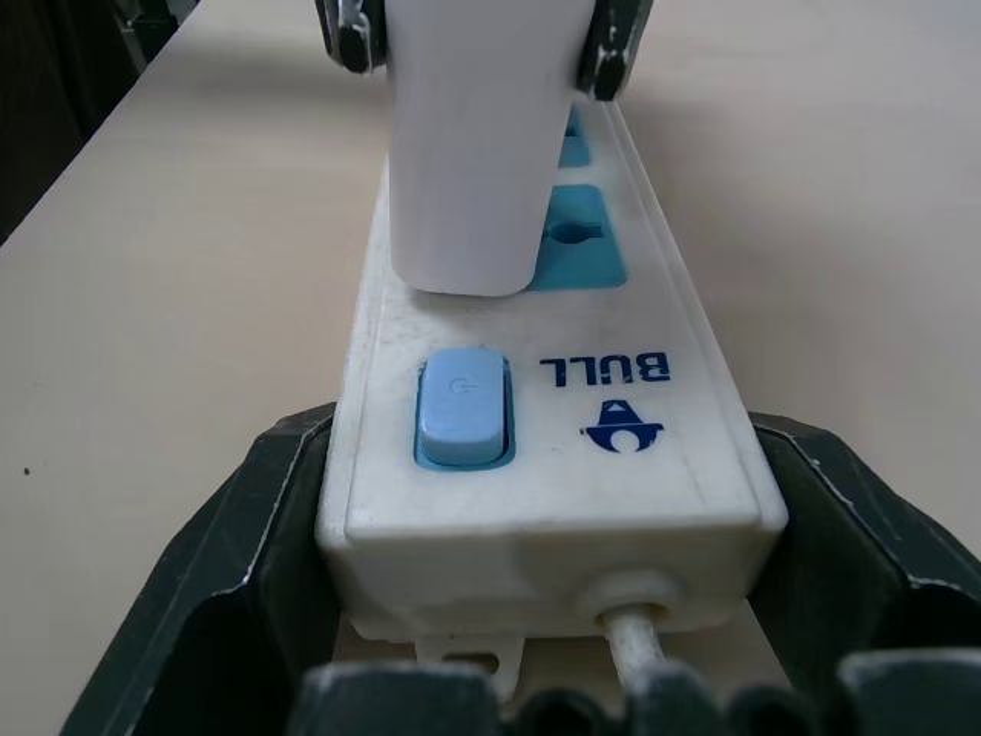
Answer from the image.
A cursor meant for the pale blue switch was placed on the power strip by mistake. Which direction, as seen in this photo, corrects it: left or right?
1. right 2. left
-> 2
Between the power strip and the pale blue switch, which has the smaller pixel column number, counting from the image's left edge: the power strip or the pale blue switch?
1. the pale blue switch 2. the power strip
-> 1
